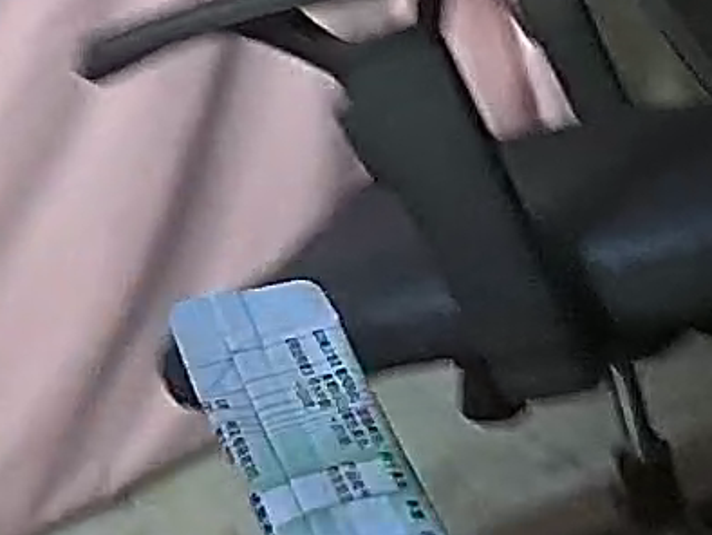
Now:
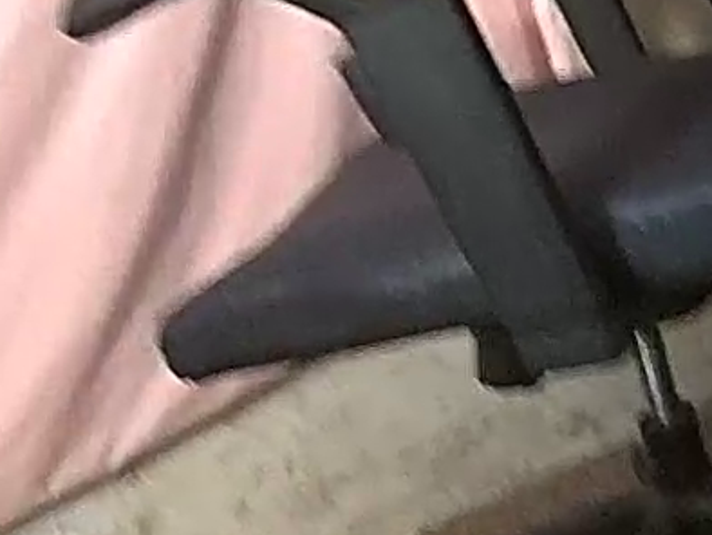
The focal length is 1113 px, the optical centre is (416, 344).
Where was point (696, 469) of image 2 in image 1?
[669, 503]
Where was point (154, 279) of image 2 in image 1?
[153, 311]
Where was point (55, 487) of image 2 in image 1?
[51, 511]
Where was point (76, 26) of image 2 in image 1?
[92, 70]
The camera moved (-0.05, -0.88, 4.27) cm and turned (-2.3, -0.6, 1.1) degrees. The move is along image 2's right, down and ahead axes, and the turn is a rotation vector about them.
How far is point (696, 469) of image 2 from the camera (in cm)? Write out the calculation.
Match in image 1: (669, 503)
Lens distortion: too large to triangulate
Depth by eye ≈ 86.7 cm
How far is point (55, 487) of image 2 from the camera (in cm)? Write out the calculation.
Match in image 1: (51, 511)
Lens distortion: too large to triangulate
Depth by eye ≈ 117.8 cm
